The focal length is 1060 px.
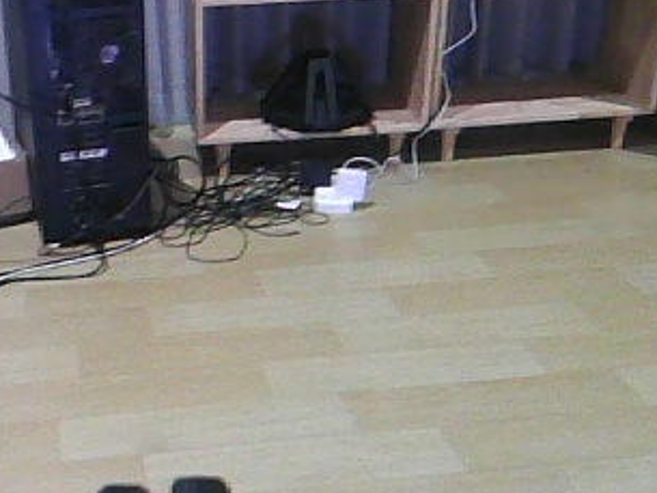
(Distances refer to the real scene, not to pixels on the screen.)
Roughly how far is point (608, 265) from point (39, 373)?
46.91 inches

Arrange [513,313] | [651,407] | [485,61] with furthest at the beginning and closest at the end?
1. [485,61]
2. [513,313]
3. [651,407]

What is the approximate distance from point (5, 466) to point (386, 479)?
0.58 meters

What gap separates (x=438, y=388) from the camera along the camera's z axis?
185.7 centimetres

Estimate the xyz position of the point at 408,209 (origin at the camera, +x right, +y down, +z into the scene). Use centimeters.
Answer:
(18.3, -8.4, 256.8)

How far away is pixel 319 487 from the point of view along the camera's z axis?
159.1 cm

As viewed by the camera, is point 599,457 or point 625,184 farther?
point 625,184

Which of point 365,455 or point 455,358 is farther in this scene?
point 455,358

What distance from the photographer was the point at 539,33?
10.281 feet

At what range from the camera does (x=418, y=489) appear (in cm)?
160.5

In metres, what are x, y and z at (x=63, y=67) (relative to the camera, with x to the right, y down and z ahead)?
(-0.537, -0.366, 2.146)

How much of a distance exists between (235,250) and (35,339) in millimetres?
544

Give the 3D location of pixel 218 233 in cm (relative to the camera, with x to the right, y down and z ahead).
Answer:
(-24.6, -2.9, 240.9)

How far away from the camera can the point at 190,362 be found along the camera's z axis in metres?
1.90

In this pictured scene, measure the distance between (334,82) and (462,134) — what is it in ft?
1.56

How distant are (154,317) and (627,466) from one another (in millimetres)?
875

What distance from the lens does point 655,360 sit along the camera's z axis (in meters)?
1.98

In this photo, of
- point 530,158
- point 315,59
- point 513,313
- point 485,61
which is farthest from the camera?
point 485,61

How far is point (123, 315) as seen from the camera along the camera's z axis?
80.64 inches

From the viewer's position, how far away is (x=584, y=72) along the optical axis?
3166mm

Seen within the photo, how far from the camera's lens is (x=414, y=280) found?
223.2 centimetres

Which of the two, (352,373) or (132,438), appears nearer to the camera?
(132,438)

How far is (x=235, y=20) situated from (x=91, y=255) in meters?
0.91
